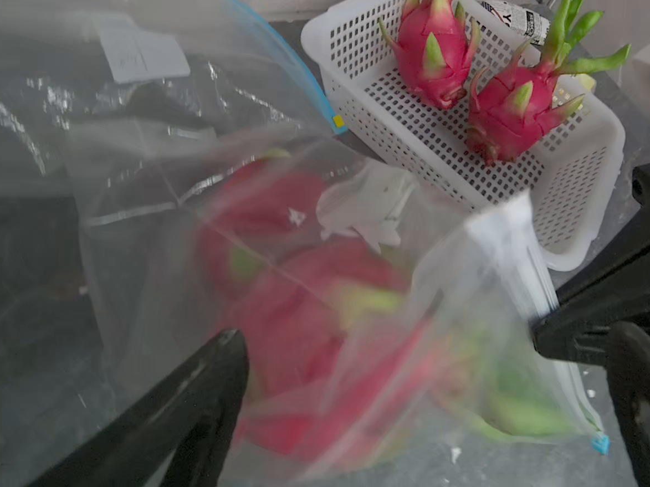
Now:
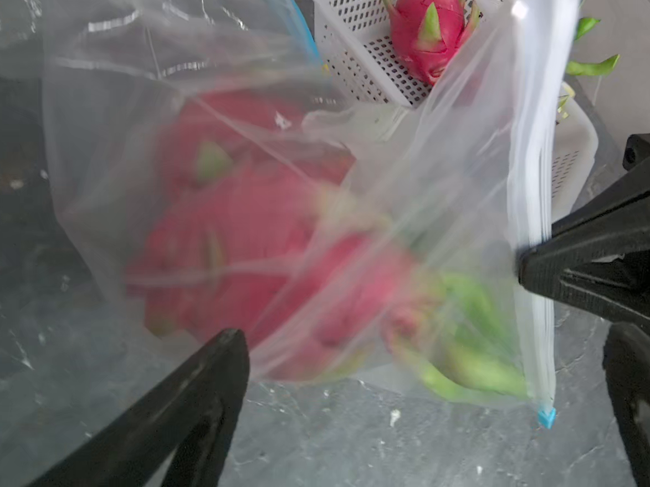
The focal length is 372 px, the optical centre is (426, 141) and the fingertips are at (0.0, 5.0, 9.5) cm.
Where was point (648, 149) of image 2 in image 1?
out of view
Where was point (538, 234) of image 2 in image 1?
[545, 306]
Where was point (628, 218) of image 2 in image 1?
[630, 280]
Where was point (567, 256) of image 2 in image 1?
[576, 324]
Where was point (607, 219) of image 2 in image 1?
[611, 281]
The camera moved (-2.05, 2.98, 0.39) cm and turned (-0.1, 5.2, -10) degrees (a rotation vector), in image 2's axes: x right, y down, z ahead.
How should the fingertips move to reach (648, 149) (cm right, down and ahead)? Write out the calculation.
In image 1: out of view, so can't triangulate
Depth: about 17.9 cm
Right of the camera = (x - centre x) * depth / focal length = (648 - 426) * 17.9 / 372 = 10.7 cm
Down from the camera = (y - centre y) * depth / focal length = (149 - 141) * 17.9 / 372 = 0.4 cm
From the fingertips = (right, down, depth) - fingertips = (10.7, 0.4, 17.9) - (0.0, 5.0, 9.5) = (10.7, -4.6, 8.4) cm
Between the fingers? no
